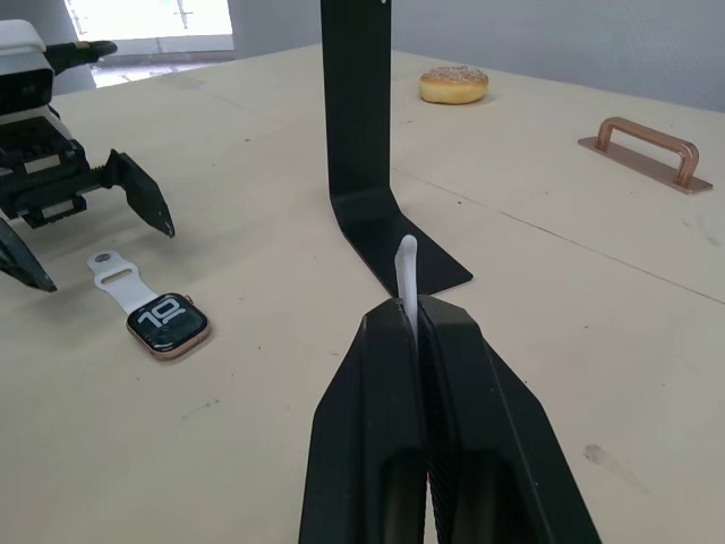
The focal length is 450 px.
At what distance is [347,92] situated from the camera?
297 mm

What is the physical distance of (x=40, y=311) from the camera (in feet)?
0.884

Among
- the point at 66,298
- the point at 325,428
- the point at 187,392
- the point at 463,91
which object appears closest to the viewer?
the point at 325,428

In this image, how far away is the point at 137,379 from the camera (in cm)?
22.7

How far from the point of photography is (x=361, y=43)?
10.99 inches

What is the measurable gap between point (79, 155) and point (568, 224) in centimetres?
34.7

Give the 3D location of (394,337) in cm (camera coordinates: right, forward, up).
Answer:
(0.6, 7.4, -1.2)

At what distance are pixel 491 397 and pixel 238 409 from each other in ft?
0.561

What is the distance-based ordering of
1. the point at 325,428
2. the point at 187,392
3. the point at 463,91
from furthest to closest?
the point at 463,91, the point at 187,392, the point at 325,428

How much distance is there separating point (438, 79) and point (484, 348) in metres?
0.570

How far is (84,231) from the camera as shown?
341mm

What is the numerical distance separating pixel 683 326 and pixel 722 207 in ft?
0.560

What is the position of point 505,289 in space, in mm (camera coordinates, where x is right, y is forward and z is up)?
(90, 277, -14)

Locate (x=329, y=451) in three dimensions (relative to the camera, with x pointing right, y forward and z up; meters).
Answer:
(-0.004, 0.062, -0.026)

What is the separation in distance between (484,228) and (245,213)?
7.40 inches

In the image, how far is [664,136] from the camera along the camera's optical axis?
39.8 centimetres

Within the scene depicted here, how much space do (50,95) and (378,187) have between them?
0.720ft

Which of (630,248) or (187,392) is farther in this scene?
(630,248)

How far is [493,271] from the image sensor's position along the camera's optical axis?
29.3 cm

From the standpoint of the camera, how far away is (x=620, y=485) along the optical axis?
0.573ft

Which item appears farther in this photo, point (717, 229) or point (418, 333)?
point (717, 229)

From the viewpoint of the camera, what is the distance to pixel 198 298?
27.6 centimetres

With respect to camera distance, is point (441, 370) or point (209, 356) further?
point (209, 356)
